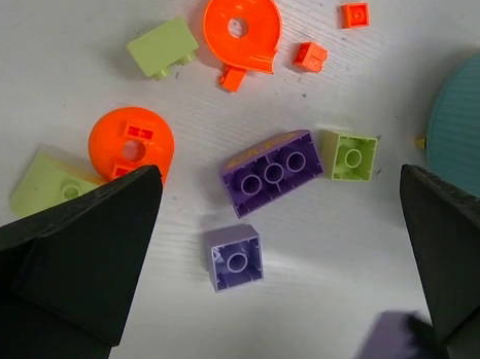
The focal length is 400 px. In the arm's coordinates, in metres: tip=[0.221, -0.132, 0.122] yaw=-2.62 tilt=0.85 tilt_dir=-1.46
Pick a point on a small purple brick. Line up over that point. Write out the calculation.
Small purple brick: pixel (282, 163)
Spot straight below the gripper: (210, 134)
Error right in the picture ≈ 0.041 m
Error up in the picture ≈ -0.018 m
Picture right, in the arm's axes = (cos(yaw), sin(yaw)) = (cos(-2.62), sin(-2.62)) = (-0.867, -0.498)
Picture up, in the arm's axes = (-sin(yaw), cos(yaw)) = (0.498, -0.867)
Move = error right × picture right + error up × picture up = 0.041 × (-0.867, -0.498) + (-0.018) × (0.498, -0.867) = (-0.045, -0.005) m
Goal = tip + move = (0.221, -0.132) + (-0.045, -0.005) = (0.176, -0.137) m
Length of the move = √((-0.045)² + (-0.005)²) = 0.045 m
Lined up before moving (within 0.02 m)? 0.045 ≥ 0.02, so no
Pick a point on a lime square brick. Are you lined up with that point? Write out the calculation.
Lime square brick: pixel (168, 46)
Spot straight below the gripper: (210, 134)
Error right in the picture ≈ -0.027 m
Error up in the picture ≈ 0.052 m
Picture right, in the arm's axes = (cos(yaw), sin(yaw)) = (cos(-2.62), sin(-2.62)) = (-0.867, -0.498)
Picture up, in the arm's axes = (-sin(yaw), cos(yaw)) = (0.498, -0.867)
Move = error right × picture right + error up × picture up = -0.027 × (-0.867, -0.498) + 0.052 × (0.498, -0.867) = (0.049, -0.032) m
Goal = tip + move = (0.221, -0.132) + (0.049, -0.032) = (0.270, -0.164) m
Length of the move = √(0.049² + (-0.032)²) = 0.059 m
Lined up (within 0.02 m)? 0.059 ≥ 0.02, so no
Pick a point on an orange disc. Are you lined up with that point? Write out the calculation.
Orange disc: pixel (131, 139)
Spot straight below the gripper: (210, 134)
Error right in the picture ≈ -0.047 m
Error up in the picture ≈ 0.003 m
Picture right, in the arm's axes = (cos(yaw), sin(yaw)) = (cos(-2.62), sin(-2.62)) = (-0.867, -0.498)
Picture up, in the arm's axes = (-sin(yaw), cos(yaw)) = (0.498, -0.867)
Move = error right × picture right + error up × picture up = -0.047 × (-0.867, -0.498) + 0.003 × (0.498, -0.867) = (0.042, 0.021) m
Goal = tip + move = (0.221, -0.132) + (0.042, 0.021) = (0.263, -0.111) m
Length of the move = √(0.042² + 0.021²) = 0.047 m
Lined up (within 0.02 m)? 0.047 ≥ 0.02, so no
